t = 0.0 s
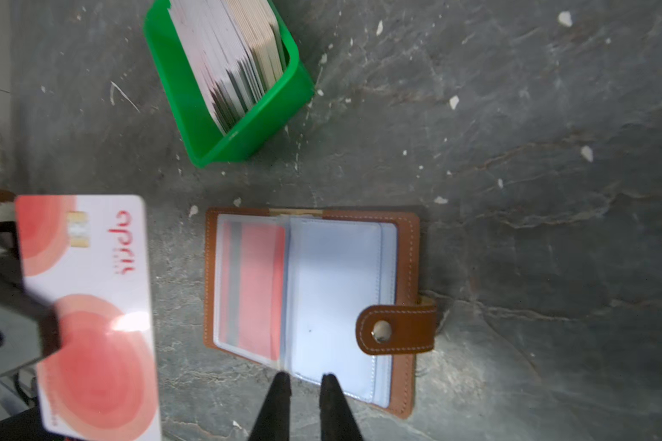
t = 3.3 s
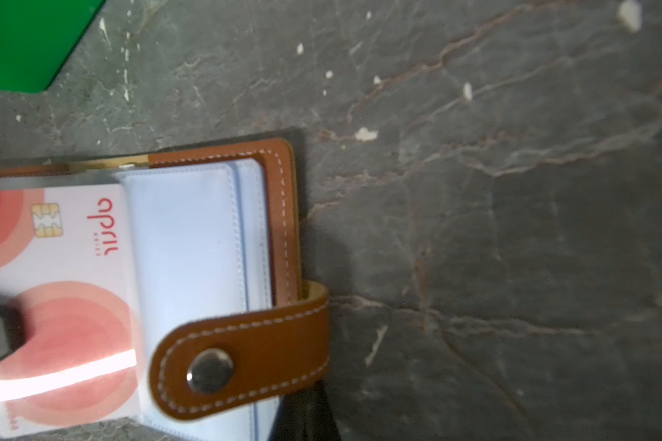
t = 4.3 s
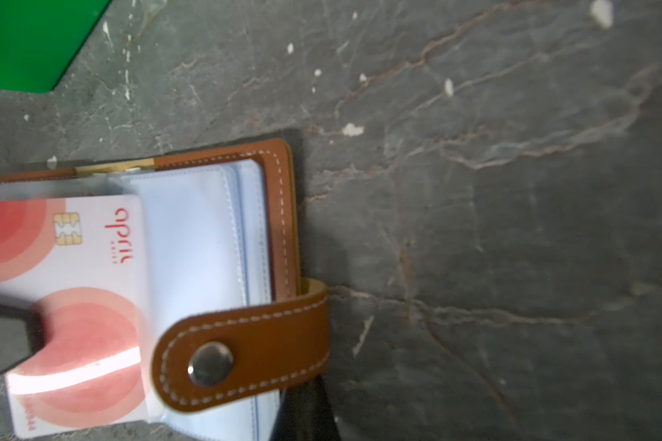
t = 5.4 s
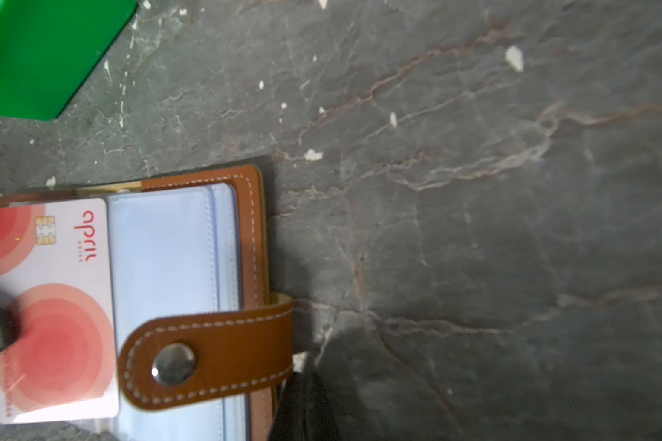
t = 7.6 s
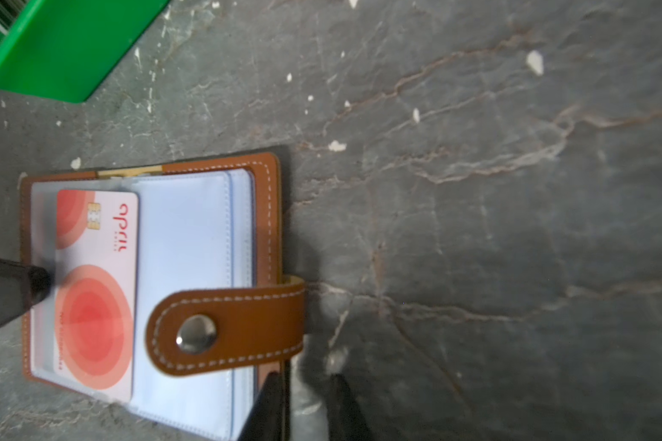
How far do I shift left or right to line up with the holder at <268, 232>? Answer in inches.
The side-to-side move that centers the gripper on the holder at <268, 232> is 0.5 inches to the left.
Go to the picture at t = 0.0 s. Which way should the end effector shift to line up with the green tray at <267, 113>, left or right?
Relative to my fingers, the green tray at <267, 113> is on my left.
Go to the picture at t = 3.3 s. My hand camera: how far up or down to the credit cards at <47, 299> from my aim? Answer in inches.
The TCP, moving up or down in the tool frame to center on the credit cards at <47, 299>, needs to go 0.7 inches up.
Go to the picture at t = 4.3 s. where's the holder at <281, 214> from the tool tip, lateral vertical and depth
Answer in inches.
The TCP reaches the holder at <281, 214> after a tool-frame translation of 0.2 inches to the left, 1.9 inches up and 0.8 inches forward.
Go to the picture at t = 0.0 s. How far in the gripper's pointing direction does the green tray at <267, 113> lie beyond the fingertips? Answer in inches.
The axial distance from the jaws to the green tray at <267, 113> is 4.9 inches.
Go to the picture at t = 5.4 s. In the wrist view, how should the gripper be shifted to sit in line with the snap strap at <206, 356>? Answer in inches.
Lining the jaws up with the snap strap at <206, 356> requires a translation of 1.0 inches to the left and 1.0 inches up.
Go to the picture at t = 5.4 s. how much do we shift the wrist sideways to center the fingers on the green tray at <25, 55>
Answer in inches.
The side-to-side move that centers the gripper on the green tray at <25, 55> is 4.2 inches to the left.
